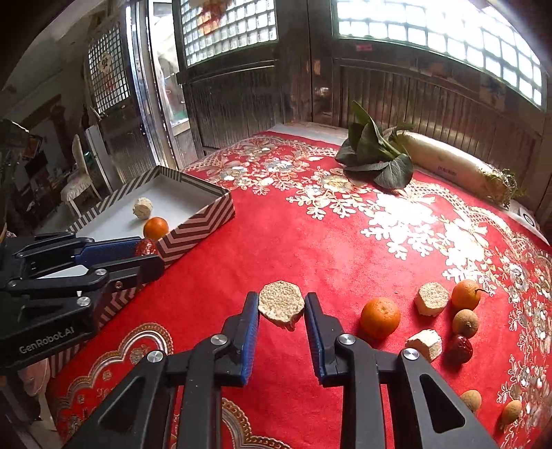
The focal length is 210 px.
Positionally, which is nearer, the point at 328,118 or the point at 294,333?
the point at 294,333

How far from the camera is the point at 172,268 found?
20.9 centimetres

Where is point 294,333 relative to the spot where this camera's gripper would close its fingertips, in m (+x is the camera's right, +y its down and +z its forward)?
(0.012, 0.032, 0.027)

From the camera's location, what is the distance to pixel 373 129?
272mm

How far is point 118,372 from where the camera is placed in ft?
0.408

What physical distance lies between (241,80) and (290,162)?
610mm

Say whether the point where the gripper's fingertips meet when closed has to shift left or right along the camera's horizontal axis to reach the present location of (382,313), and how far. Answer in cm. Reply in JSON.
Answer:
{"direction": "right", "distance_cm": 7.4}

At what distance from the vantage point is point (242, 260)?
0.212 m

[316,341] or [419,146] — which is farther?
[419,146]

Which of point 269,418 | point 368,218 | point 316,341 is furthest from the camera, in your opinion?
point 368,218

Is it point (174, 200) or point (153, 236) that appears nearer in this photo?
point (153, 236)

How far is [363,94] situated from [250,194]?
0.481m

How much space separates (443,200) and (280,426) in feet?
1.187

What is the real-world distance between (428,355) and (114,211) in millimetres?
471

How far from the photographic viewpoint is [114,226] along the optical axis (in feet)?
0.901

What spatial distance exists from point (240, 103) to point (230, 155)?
0.538 metres

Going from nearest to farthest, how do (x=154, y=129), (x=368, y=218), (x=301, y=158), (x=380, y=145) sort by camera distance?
(x=368, y=218) → (x=380, y=145) → (x=301, y=158) → (x=154, y=129)

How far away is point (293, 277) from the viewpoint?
194 millimetres

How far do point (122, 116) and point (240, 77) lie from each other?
154.3cm

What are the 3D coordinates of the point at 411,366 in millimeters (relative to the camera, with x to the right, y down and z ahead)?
(49, 44, 57)

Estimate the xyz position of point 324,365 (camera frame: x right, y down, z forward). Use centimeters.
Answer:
(1.7, 4.4, 6.9)

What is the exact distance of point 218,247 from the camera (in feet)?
0.748

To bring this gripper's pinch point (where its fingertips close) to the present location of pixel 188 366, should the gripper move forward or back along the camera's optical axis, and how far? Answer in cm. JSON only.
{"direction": "back", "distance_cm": 6.8}

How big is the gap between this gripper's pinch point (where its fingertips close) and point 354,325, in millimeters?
72

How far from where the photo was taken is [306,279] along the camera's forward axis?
0.191 metres

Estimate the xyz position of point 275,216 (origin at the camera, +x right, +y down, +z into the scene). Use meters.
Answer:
(-0.002, -0.036, 0.256)

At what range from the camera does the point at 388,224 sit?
231 millimetres
